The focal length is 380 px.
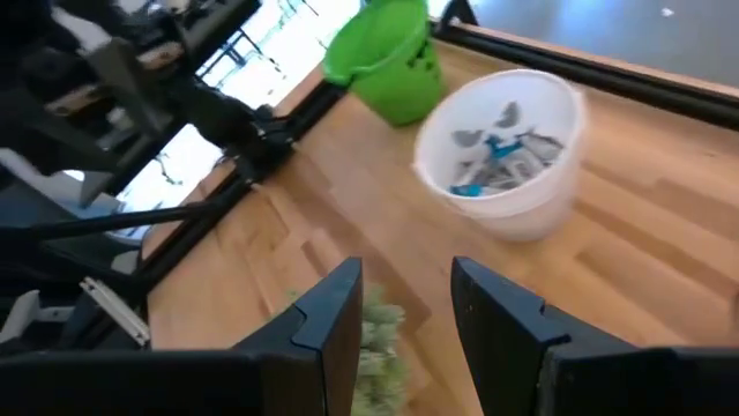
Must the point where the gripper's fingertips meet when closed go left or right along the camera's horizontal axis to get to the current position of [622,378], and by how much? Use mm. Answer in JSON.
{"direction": "right", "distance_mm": 18}

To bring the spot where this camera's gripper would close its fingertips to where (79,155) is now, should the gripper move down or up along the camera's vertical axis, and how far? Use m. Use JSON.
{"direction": "up", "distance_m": 0.052}

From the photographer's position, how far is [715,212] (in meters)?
0.317

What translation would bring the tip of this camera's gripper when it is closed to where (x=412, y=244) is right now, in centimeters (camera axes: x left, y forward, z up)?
(-3.5, 35.5, -2.6)

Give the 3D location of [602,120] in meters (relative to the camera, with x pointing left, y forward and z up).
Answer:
(-0.253, 0.414, 0.098)

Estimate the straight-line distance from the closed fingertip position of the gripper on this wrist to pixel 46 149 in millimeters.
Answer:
264

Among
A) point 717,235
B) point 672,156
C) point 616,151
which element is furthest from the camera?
point 616,151

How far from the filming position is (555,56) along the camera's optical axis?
0.477 m

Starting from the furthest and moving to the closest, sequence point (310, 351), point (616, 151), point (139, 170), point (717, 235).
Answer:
point (139, 170)
point (616, 151)
point (717, 235)
point (310, 351)

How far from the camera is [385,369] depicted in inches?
11.59

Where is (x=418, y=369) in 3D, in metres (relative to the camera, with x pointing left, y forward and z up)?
(-0.044, 0.381, -0.164)

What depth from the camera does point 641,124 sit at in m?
0.388

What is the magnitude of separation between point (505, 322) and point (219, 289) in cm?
62.4

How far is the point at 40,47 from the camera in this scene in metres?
0.243

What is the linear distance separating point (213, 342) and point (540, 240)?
1.584ft

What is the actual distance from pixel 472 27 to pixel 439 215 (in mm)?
344

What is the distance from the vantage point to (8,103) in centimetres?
22.0

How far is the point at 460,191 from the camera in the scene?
393 millimetres

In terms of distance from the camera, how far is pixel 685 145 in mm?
356

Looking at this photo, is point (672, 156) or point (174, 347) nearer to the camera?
point (672, 156)

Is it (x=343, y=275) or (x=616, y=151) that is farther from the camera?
(x=616, y=151)

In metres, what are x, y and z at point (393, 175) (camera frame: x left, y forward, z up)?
(-0.025, 0.542, 0.048)

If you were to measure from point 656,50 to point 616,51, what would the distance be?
0.449 ft

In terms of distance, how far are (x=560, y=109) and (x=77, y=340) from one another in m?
0.926

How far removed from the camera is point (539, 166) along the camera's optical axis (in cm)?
36.9

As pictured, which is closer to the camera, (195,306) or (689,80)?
(689,80)

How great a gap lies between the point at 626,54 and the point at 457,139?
1.485m
